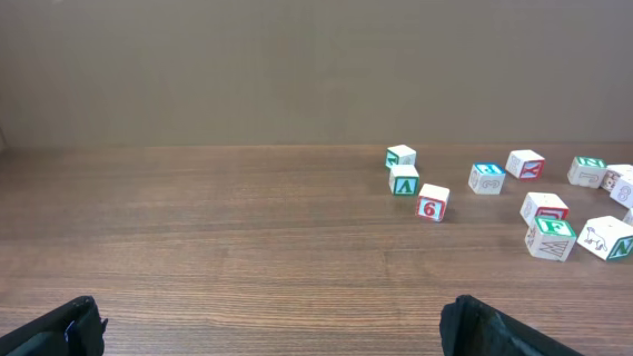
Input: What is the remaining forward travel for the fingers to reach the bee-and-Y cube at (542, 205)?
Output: Approx. 10.6 in.
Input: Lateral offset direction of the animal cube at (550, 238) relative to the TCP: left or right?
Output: Should be right.
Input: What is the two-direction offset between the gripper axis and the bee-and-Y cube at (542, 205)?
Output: Move 11.3 in right and 4.5 in down.
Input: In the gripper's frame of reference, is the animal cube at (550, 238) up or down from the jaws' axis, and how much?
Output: You'd move 4.9 in down.
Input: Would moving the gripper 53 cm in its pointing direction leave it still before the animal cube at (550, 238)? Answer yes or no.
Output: No
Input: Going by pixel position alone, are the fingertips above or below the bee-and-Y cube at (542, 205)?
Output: In the camera image, the fingertips are below the bee-and-Y cube at (542, 205).
